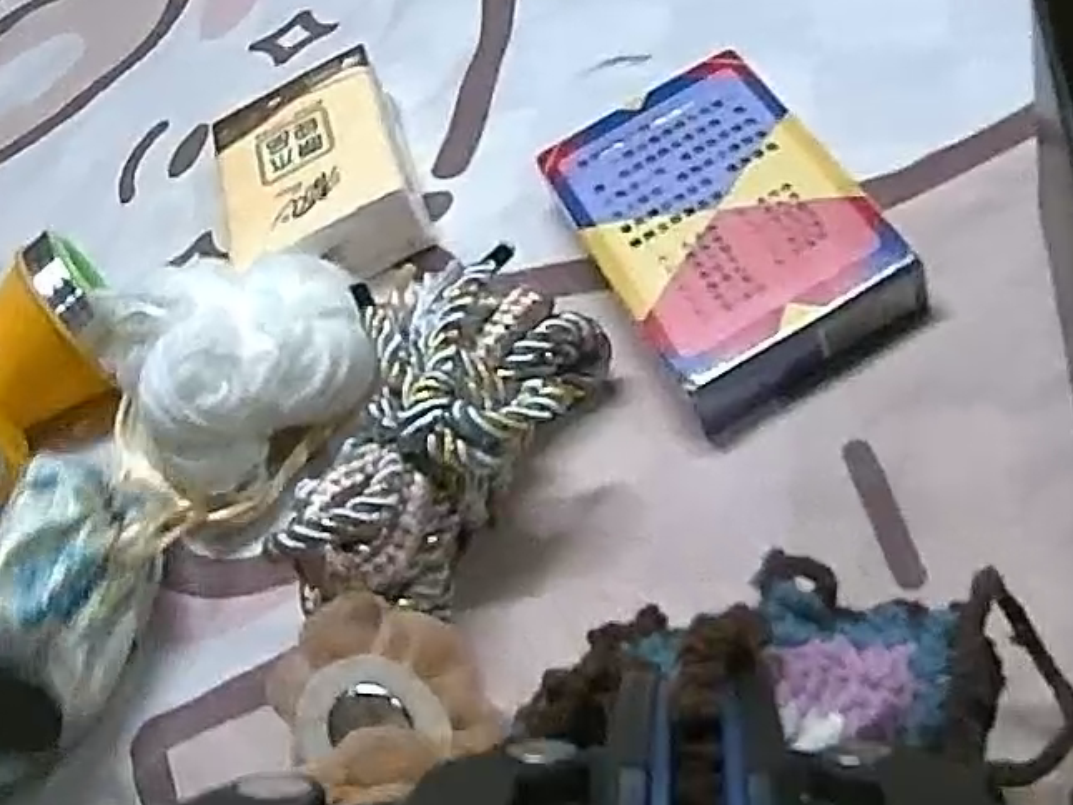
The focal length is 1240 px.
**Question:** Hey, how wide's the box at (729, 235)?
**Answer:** Around 5.9 cm

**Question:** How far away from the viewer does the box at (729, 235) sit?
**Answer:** Around 28.0 cm

